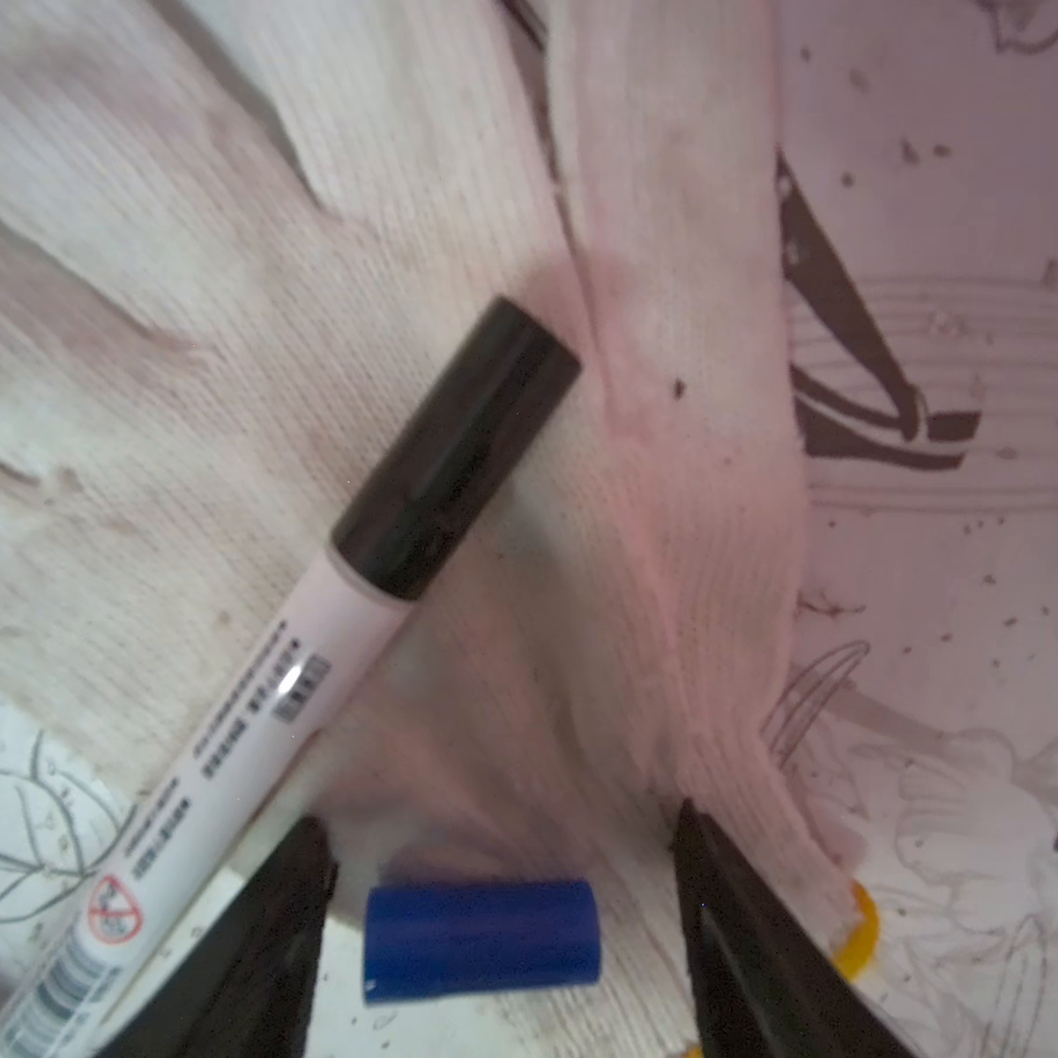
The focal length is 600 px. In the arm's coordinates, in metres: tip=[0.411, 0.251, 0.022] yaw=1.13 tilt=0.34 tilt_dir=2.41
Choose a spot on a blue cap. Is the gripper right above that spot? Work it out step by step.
Blue cap: at (455, 938)
Where the gripper would land: (505, 857)
Offset right in the picture: about -0.008 m
Offset up in the picture: about -0.007 m
Picture right, in the arm's axes = (cos(yaw), sin(yaw)) = (cos(1.13), sin(1.13)) = (0.427, 0.904)
Picture up, in the arm's axes = (-sin(yaw), cos(yaw)) = (-0.904, 0.427)
Move = offset right * picture right + offset up * picture up = -0.008 * (0.427, 0.904) + (-0.007) * (-0.904, 0.427) = (0.003, -0.010) m
Target = tip + move = (0.411, 0.251) + (0.003, -0.010) = (0.414, 0.241) m
Length of the move = sqrt(0.003^2 + (-0.010)^2) = 0.010 m
Lined up (within 0.02 m)? 0.010 < 0.02, so yes
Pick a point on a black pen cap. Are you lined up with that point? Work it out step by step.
Black pen cap: at (490, 402)
Where the gripper would land: (505, 857)
Offset right in the picture: about -0.003 m
Offset up in the picture: about 0.066 m
Picture right, in the arm's axes = (cos(yaw), sin(yaw)) = (cos(1.13), sin(1.13)) = (0.427, 0.904)
Picture up, in the arm's axes = (-sin(yaw), cos(yaw)) = (-0.904, 0.427)
Move = offset right * picture right + offset up * picture up = -0.003 * (0.427, 0.904) + 0.066 * (-0.904, 0.427) = (-0.061, 0.025) m
Target = tip + move = (0.411, 0.251) + (-0.061, 0.025) = (0.350, 0.276) m
Length of the move = sqrt((-0.061)^2 + 0.025^2) = 0.066 m
Lined up (within 0.02 m)? 0.066 >= 0.02, so no
